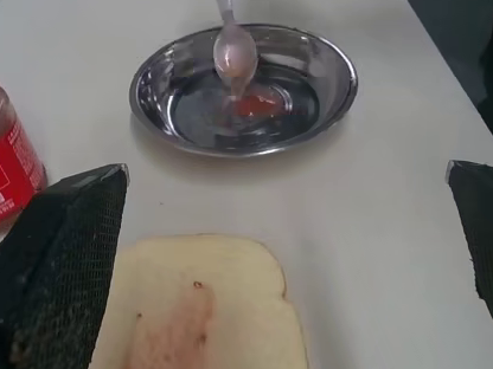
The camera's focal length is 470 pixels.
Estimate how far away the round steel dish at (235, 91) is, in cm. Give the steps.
Actual span ≈ 13.3 cm
Edges: (131, 103), (356, 79)
Apparent span = √((356 - 131)² + (103 - 79)²) = 226 px
Distance = focal length · actual span / apparent span = 470 · 13.3 / 226 = 27.7 cm
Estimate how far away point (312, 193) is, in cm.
24.5
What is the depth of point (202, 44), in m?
0.327
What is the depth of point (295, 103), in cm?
29.5
